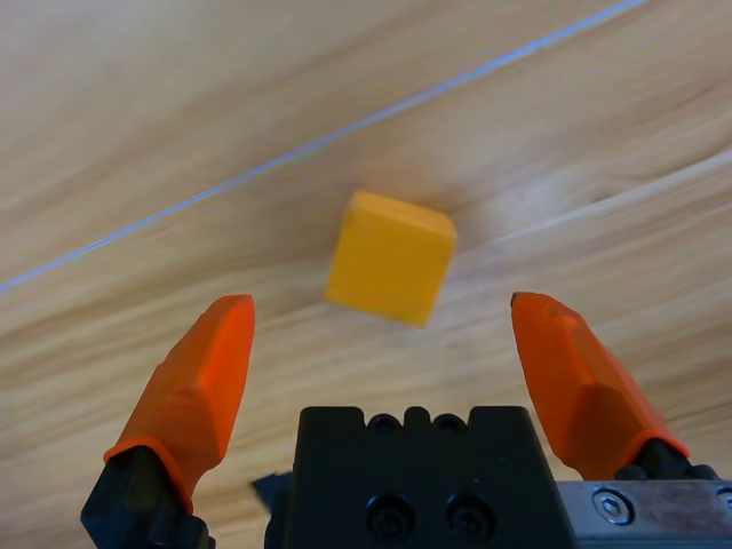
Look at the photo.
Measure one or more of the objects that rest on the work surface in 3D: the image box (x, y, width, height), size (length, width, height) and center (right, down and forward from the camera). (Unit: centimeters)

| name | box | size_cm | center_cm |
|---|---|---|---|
| yellow cube | [326, 191, 130, 136] | [4.0, 3.9, 4.0] | [1.0, -1.0, 18.2] |

